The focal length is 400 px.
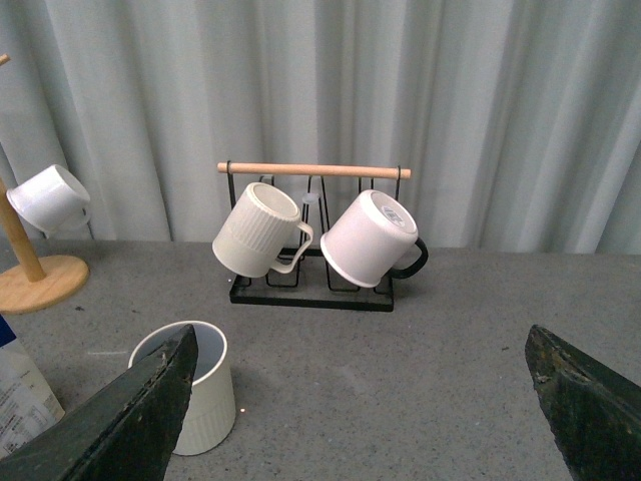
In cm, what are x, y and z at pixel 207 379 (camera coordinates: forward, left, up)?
(31.9, 9.1, -10.8)

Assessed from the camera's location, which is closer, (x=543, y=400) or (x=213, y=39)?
(x=543, y=400)

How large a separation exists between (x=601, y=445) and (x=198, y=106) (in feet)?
1.991

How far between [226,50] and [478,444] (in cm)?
55.6

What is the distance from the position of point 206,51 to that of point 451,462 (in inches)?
22.07

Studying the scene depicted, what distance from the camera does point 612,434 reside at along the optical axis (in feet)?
0.239

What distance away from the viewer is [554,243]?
2.307ft

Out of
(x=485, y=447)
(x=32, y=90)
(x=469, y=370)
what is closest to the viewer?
(x=485, y=447)

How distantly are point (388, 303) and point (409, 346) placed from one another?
0.261ft

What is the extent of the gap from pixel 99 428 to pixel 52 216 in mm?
560

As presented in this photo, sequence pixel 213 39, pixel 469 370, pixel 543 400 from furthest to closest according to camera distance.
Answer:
pixel 213 39
pixel 469 370
pixel 543 400

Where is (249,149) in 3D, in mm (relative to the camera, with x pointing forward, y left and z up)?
(621, 111, 149)

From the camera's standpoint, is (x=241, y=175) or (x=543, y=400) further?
(x=241, y=175)

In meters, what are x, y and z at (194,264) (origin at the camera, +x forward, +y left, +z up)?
(0.635, 0.201, -0.030)

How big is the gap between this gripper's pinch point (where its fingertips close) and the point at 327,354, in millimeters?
384

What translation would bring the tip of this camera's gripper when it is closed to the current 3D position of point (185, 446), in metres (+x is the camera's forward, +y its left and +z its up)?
(0.247, 0.127, -0.154)

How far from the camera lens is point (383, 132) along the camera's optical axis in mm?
609

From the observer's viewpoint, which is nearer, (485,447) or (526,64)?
(485,447)

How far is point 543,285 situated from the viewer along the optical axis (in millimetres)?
596

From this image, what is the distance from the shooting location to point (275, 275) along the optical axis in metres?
0.600

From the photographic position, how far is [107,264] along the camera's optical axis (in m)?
0.634

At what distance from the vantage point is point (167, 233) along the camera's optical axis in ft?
2.302

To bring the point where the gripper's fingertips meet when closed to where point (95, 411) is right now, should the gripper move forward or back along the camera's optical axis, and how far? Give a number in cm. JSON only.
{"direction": "back", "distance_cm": 3.2}

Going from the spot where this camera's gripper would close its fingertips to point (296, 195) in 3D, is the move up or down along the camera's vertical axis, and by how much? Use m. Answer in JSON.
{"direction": "up", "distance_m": 0.091}

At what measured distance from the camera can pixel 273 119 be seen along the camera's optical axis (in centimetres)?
61.5

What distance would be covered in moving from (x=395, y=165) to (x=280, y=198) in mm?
219

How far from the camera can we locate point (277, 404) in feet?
1.346
